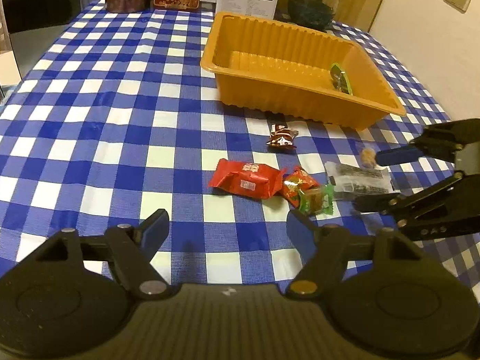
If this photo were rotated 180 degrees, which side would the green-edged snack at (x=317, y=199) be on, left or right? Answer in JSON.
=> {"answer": "left"}
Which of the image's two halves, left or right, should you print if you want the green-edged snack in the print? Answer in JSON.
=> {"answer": "right"}
